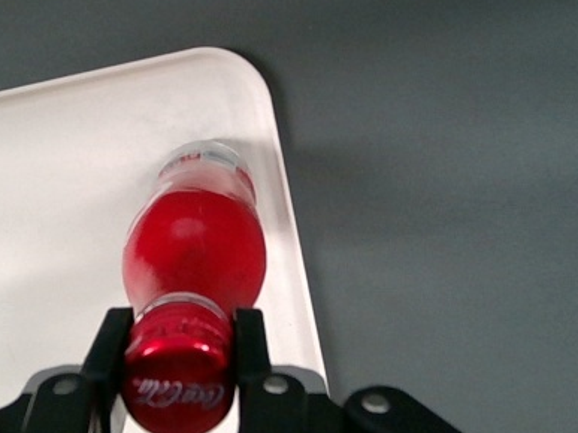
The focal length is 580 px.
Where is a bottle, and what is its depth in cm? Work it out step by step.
Position in the image: (194, 254)
Edges: (125, 288), (258, 290)
Span in pixels = √((258 - 125)² + (290 - 288)²) = 133 px
Physical span ≈ 4.2 cm
Distance = focal length × physical span / span in pixels = 580 × 4.2 / 133 = 18.3 cm
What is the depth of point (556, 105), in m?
0.298
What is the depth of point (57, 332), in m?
0.334
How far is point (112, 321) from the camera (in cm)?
13.9
